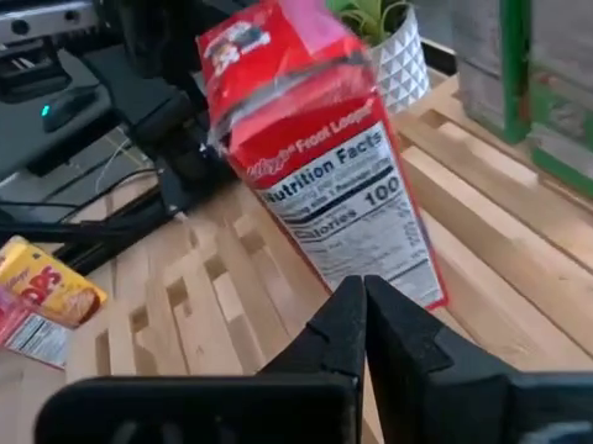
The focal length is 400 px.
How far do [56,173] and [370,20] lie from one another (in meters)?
0.746

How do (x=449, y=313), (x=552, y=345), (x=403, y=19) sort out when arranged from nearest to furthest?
(x=552, y=345)
(x=449, y=313)
(x=403, y=19)

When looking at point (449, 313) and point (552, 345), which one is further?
point (449, 313)

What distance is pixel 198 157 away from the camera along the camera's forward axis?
22.31 inches

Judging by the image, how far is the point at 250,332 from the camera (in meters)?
0.412

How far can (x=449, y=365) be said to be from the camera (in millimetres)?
59

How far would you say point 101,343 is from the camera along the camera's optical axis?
1.620 ft

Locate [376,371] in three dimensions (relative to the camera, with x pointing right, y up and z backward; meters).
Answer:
(0.018, -0.033, -0.087)

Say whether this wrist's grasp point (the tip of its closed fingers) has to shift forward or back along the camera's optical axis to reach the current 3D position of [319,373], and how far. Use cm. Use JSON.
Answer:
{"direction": "back", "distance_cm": 5.0}

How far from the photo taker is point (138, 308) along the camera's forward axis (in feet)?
1.658

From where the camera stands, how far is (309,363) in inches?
2.40

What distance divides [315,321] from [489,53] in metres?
0.270

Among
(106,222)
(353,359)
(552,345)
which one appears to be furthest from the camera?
(106,222)

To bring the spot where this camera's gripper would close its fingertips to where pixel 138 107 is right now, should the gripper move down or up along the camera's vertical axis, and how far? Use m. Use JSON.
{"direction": "up", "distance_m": 0.154}

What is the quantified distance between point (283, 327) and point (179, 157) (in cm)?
28.7

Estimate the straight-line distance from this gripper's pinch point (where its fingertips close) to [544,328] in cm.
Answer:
26.6

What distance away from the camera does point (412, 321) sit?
75mm

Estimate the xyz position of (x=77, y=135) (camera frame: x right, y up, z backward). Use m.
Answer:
(-0.449, 0.179, -0.856)

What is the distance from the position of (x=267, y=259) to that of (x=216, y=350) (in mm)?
112

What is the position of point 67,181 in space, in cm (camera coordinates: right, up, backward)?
(-44.7, 7.9, -81.7)

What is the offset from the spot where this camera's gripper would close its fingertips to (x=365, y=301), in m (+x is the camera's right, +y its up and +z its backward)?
(-0.004, 0.001, 0.021)

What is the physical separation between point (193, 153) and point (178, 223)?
0.102 meters

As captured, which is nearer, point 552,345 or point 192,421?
point 192,421

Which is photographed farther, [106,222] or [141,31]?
[106,222]

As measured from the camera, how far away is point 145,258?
56.3cm

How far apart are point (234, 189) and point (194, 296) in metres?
0.169

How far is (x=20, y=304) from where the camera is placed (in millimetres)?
410
